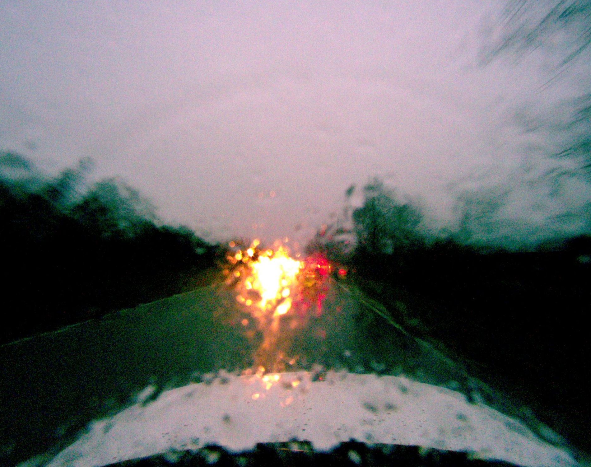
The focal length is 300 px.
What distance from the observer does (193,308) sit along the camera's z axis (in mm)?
9439

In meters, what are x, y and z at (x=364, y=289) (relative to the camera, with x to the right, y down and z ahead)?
(3.48, 2.79, 14.96)

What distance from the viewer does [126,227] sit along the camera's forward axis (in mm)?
18694

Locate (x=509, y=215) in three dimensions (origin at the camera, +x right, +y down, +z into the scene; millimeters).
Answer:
(7688, -625, 10804)

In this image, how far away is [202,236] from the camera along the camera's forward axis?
3338 centimetres

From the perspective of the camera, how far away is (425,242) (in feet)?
54.0

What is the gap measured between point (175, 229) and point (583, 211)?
2578cm

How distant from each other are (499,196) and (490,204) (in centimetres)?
49

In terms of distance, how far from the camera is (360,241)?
33.1 m

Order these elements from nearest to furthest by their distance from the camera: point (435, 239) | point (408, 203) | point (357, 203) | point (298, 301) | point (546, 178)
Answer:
point (546, 178), point (435, 239), point (298, 301), point (408, 203), point (357, 203)

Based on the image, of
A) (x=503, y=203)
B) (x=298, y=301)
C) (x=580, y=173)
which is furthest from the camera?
(x=298, y=301)

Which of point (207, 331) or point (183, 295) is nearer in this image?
point (207, 331)

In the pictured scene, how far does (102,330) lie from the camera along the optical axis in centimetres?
668

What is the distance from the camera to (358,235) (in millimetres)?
33380

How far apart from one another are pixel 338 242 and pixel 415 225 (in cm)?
3073

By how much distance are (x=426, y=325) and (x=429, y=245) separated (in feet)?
24.8

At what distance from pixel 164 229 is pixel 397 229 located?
16.7 metres

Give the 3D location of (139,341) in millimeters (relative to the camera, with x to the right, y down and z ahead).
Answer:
(-2985, 2051, 5690)

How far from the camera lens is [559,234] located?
6704 mm

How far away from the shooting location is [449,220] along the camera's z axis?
1251 cm

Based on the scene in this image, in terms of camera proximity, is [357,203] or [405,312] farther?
[357,203]

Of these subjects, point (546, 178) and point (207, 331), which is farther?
point (546, 178)

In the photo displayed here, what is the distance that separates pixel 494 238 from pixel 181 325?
9667mm
